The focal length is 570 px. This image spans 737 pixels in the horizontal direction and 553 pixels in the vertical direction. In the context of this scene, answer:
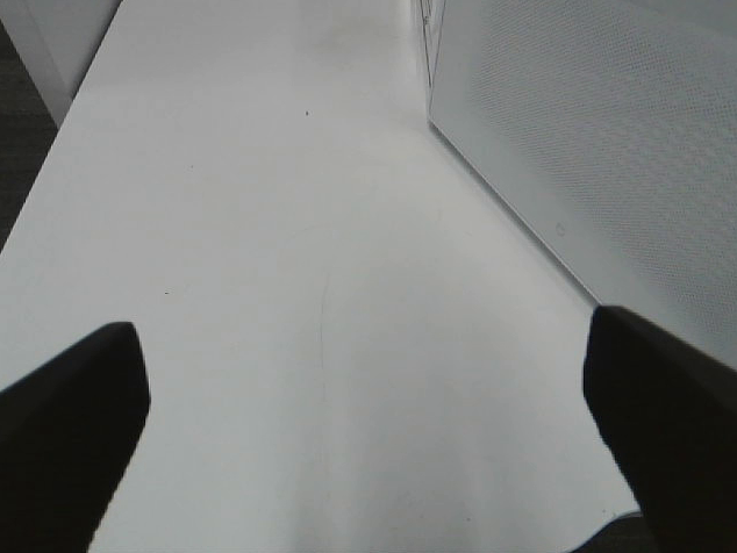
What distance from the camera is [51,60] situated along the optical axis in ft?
1.788

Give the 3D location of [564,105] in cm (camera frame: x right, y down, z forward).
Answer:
(12.7, -11.1, 37.0)

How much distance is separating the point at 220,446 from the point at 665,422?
0.313 metres

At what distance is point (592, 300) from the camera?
43.1 centimetres

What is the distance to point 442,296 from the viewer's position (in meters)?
0.432

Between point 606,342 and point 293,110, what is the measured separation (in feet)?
1.611

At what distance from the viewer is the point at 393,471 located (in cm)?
35.7

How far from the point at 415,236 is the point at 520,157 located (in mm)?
102

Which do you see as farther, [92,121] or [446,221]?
[92,121]

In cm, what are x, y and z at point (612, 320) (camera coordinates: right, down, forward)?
(4.7, 0.8, 11.2)

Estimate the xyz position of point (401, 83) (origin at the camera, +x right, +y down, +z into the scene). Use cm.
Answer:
(3.4, -20.0, 58.6)

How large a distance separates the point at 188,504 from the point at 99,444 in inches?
10.56

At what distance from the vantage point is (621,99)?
328 mm

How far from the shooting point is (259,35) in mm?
633

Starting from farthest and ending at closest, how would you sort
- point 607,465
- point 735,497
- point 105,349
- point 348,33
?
point 348,33 → point 607,465 → point 105,349 → point 735,497

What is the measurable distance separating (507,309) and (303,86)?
1.040ft

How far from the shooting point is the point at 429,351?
0.404m

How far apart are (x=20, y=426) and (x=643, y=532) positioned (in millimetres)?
354

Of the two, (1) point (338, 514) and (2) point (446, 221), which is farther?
(2) point (446, 221)

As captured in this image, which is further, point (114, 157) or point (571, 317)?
point (114, 157)

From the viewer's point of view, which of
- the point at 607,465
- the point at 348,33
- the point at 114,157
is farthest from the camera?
the point at 348,33

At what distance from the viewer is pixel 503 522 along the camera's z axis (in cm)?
34.2

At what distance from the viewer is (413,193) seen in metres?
0.494
